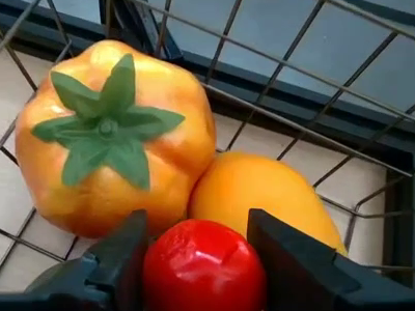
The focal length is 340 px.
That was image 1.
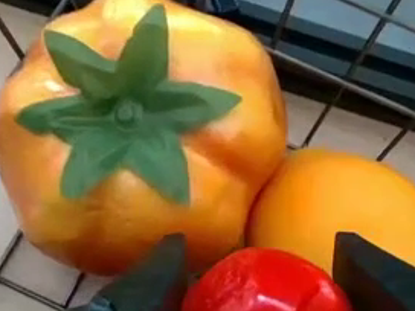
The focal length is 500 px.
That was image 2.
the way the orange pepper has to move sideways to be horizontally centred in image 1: right.
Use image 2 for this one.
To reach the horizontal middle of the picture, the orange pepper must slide right.
